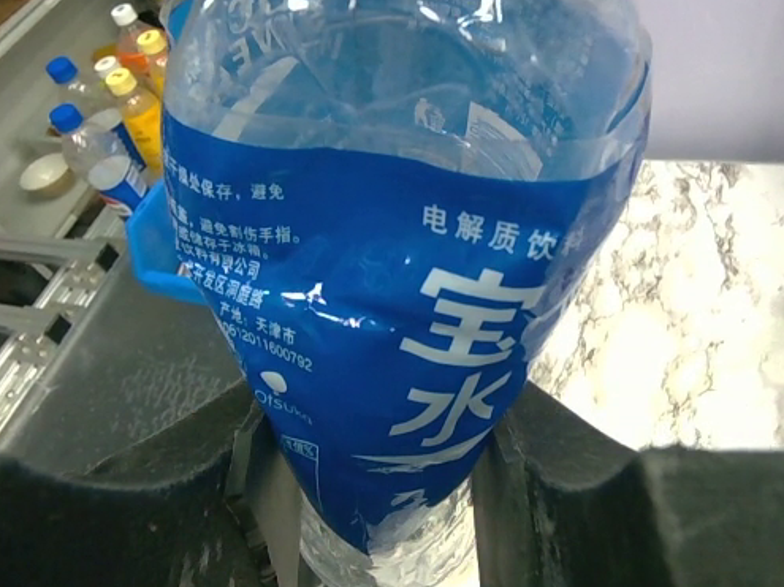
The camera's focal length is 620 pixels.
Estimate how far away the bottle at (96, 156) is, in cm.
71.2
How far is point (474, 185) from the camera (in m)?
0.06
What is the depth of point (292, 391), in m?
0.08
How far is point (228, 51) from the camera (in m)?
0.07
